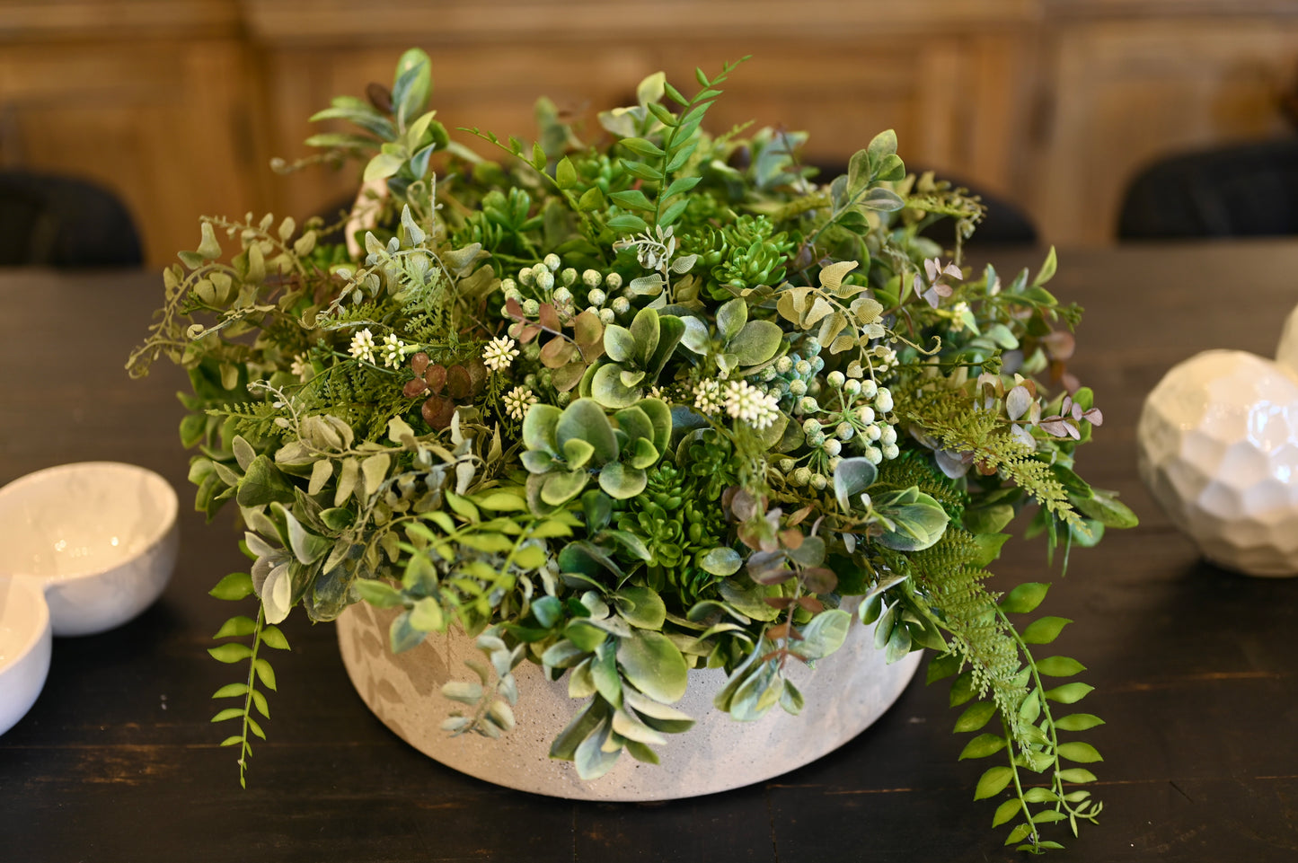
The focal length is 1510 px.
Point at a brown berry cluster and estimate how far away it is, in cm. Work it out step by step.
Location: (443, 387)
Endpoints: (405, 396), (486, 376)
Size in the image = sqrt((486 - 405)**2 + (396 - 376)**2) = 83 px
Real size ~ 4.1 cm
Depth = focal length * real size / size in the image = 1510 * 4.1 / 83 = 74.6 cm
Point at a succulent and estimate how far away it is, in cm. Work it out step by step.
Location: (592, 449)
Endpoints: (524, 465), (670, 431)
Size in the image = sqrt((670 - 524)**2 + (465 - 431)**2) = 150 px
Real size ~ 7.0 cm
Depth = focal length * real size / size in the image = 1510 * 7.0 / 150 = 70.5 cm
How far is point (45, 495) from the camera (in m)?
0.965
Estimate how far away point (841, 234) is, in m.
0.831
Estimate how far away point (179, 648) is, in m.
0.912
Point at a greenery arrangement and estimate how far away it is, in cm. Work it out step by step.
Location: (642, 425)
Endpoints: (160, 315), (1125, 525)
Size in the image = sqrt((1125 - 160)**2 + (525 - 315)**2) = 988 px
Real size ~ 49.2 cm
Depth = focal length * real size / size in the image = 1510 * 49.2 / 988 = 75.2 cm
